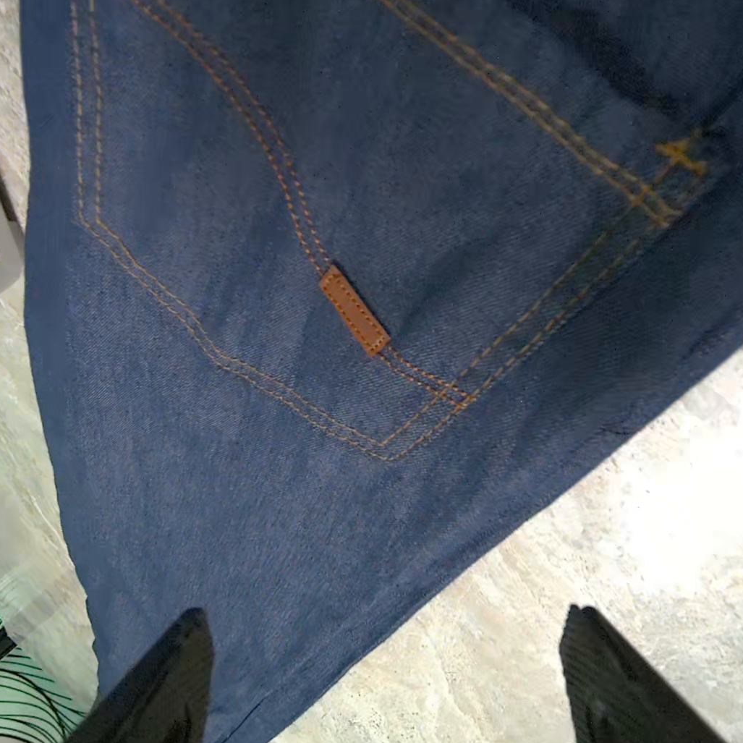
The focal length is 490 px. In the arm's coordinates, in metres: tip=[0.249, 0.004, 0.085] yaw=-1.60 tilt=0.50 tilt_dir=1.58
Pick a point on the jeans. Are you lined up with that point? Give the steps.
Jeans: pixel (273, 531)
Where the gripper would land: (486, 442)
Gap right in the picture ≈ -0.088 m
Gap up in the picture ≈ -0.077 m
Picture right, in the arm's axes = (cos(yaw), sin(yaw)) = (cos(-1.60), sin(-1.60)) = (-0.029, -1.000)
Picture up, in the arm's axes = (-sin(yaw), cos(yaw)) = (1.000, -0.029)
Move = gap right × picture right + gap up × picture up = -0.088 × (-0.029, -1.000) + (-0.077) × (1.000, -0.029) = (-0.074, 0.090) m
Target = tip + move = (0.249, 0.004) + (-0.074, 0.090) = (0.175, 0.094) m
Length of the move = √((-0.074)² + 0.090²) = 0.117 m
Lined up (within 0.02 m)? 0.117 ≥ 0.02, so no
